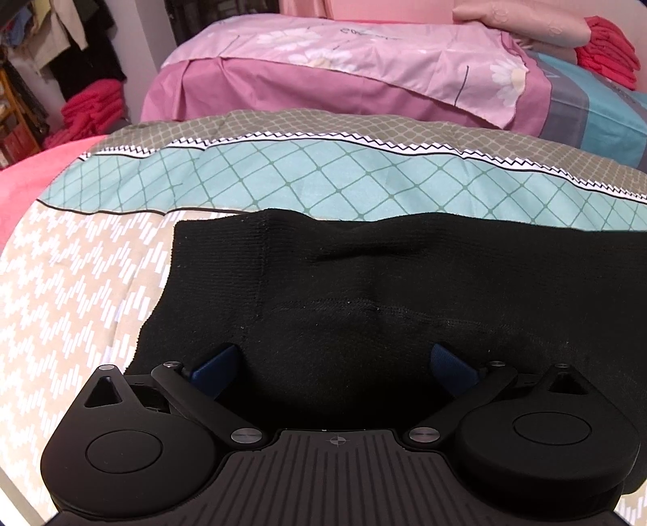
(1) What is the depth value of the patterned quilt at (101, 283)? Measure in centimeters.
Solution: 18.3cm
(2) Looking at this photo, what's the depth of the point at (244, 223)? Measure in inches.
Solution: 6.5in
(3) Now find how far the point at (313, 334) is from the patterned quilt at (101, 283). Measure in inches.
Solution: 7.2in
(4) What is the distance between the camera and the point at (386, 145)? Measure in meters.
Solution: 0.236m
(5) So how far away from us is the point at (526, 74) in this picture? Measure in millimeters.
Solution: 479mm
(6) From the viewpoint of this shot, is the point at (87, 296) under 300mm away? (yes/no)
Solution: Yes
